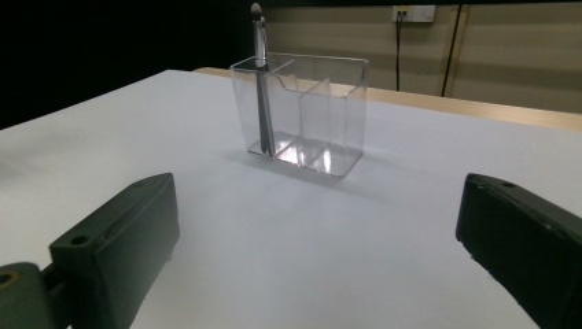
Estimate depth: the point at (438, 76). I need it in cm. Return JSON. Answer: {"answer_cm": 135.2}
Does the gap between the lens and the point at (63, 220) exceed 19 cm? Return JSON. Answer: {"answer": true}
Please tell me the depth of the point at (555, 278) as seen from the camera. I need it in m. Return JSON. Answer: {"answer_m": 0.063}
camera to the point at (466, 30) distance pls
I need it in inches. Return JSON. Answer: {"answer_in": 47.6}
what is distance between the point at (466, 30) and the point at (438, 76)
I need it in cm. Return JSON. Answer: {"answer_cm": 20.8}
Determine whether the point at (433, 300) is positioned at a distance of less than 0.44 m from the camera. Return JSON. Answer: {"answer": true}
